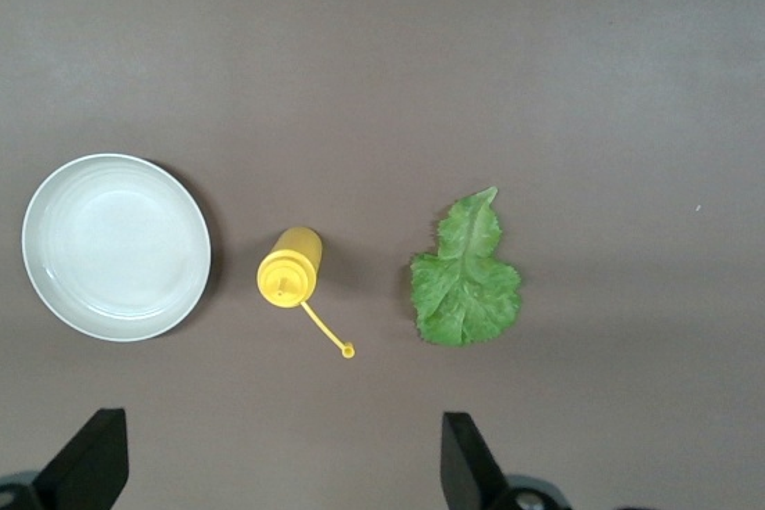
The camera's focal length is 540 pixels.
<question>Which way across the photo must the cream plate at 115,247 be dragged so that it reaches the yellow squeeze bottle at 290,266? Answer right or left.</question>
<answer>Right.</answer>
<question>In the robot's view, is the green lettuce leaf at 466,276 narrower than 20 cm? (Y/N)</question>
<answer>Y.</answer>
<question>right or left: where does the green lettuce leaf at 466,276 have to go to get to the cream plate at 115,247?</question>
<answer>Left.</answer>
